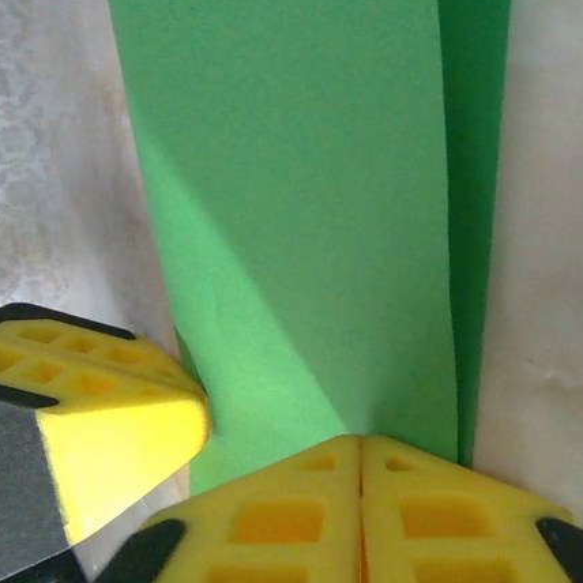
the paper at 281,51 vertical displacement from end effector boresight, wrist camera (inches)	up 2.6
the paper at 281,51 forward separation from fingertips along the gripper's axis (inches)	1.0
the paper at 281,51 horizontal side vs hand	left
